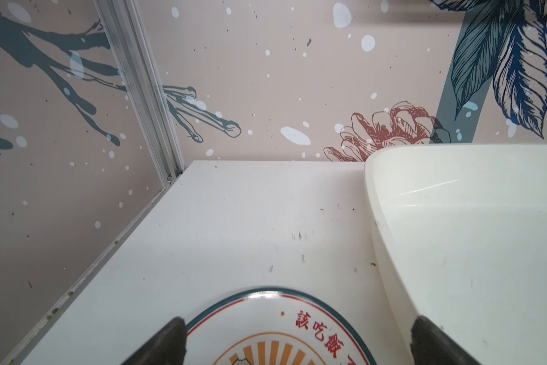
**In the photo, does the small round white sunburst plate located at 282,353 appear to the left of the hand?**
yes

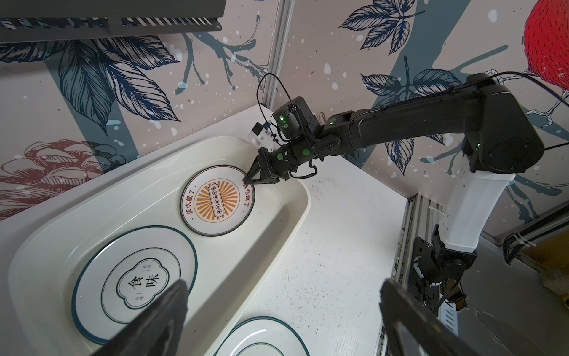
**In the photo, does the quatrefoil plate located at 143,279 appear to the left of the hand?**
yes

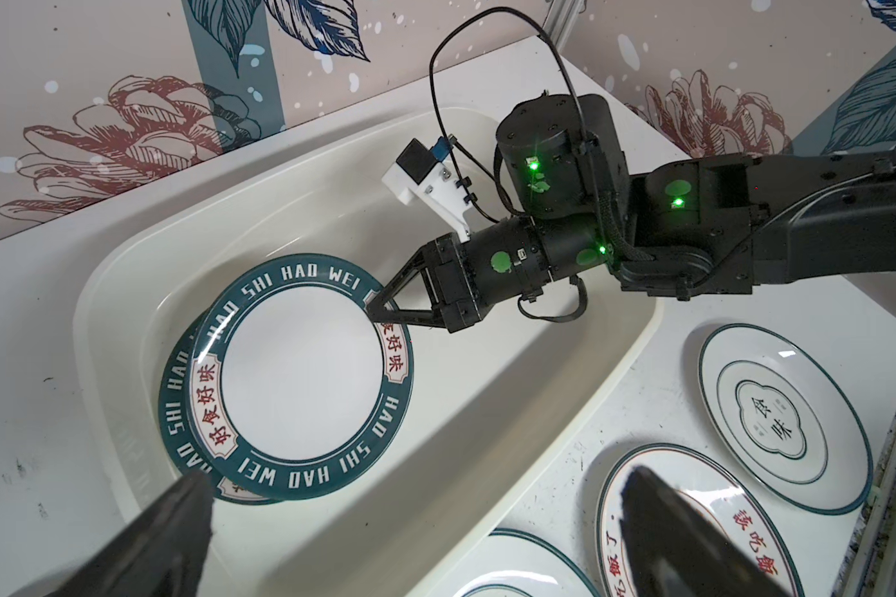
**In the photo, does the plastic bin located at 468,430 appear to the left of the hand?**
no

